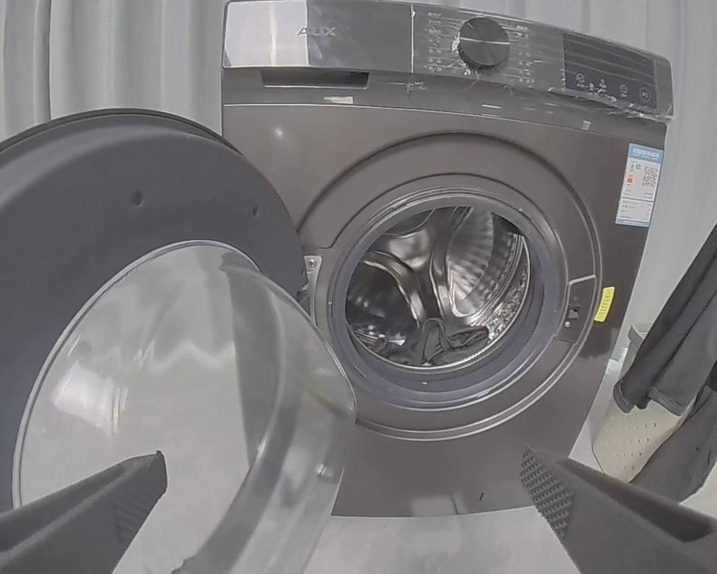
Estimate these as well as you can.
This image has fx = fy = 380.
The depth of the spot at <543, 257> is 0.494 metres.
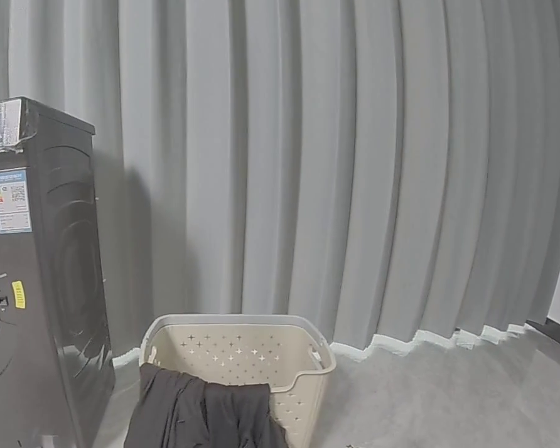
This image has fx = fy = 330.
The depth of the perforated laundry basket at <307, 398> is 0.571 metres.
